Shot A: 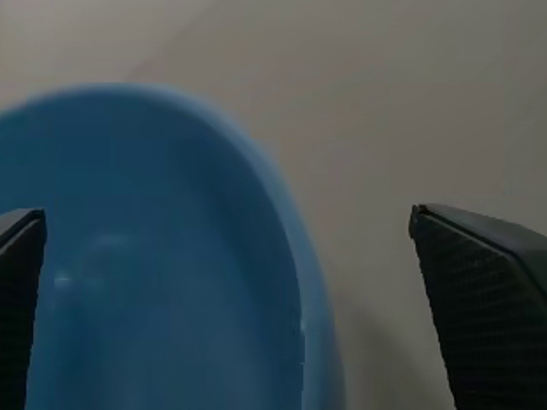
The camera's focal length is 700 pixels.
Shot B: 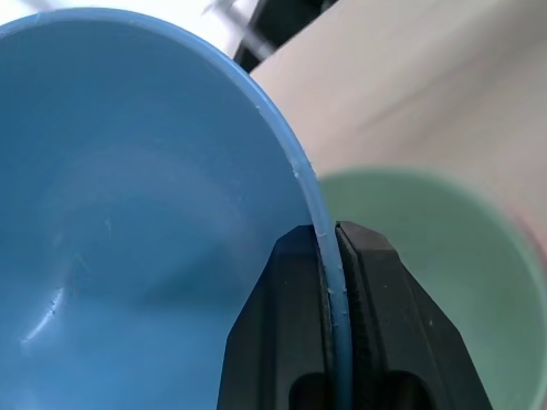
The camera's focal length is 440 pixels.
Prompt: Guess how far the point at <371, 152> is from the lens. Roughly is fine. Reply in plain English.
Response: I'd say 317 millimetres.

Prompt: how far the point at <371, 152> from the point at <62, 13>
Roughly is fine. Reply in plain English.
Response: Somewhere around 254 millimetres.

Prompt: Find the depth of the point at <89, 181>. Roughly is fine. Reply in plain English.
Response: I'd say 129 millimetres.

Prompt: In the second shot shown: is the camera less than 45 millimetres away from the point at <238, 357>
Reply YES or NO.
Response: NO.

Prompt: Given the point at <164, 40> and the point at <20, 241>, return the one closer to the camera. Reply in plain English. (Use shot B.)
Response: the point at <164, 40>

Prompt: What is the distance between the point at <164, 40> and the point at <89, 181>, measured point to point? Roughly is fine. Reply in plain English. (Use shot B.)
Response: They're about 61 millimetres apart.

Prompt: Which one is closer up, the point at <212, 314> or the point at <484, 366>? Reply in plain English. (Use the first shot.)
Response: The point at <484, 366> is nearer.

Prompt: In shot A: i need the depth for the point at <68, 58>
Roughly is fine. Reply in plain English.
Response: Its depth is about 251 millimetres.

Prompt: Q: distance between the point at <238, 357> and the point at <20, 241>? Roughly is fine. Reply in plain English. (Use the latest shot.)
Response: roughly 106 millimetres

